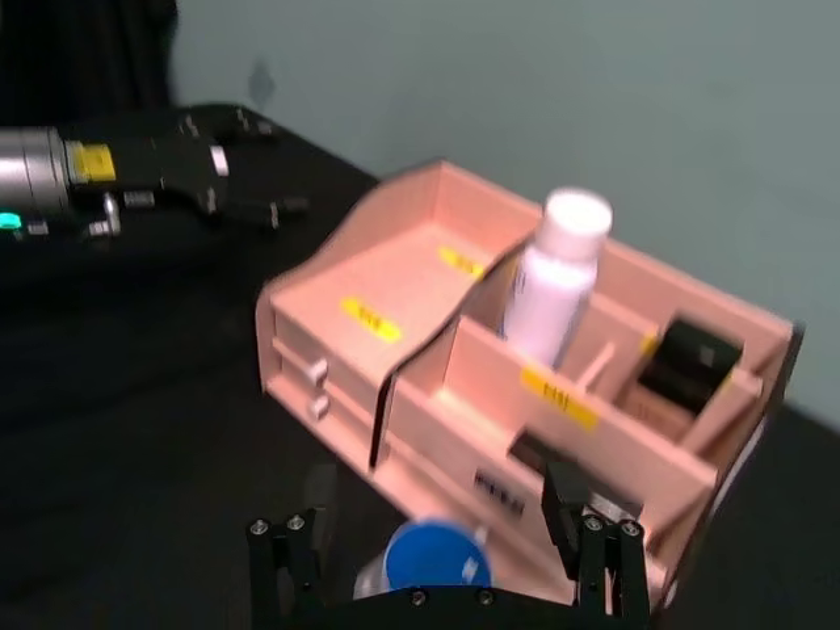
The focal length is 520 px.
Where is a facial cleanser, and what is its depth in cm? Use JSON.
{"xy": [558, 276], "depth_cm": 26.9}
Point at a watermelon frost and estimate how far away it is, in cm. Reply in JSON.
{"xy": [423, 561], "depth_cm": 24.9}
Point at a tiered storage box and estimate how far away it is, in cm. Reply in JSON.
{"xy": [395, 295], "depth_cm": 36.1}
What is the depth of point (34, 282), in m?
0.44
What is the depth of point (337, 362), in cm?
31.9
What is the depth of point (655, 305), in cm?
34.7
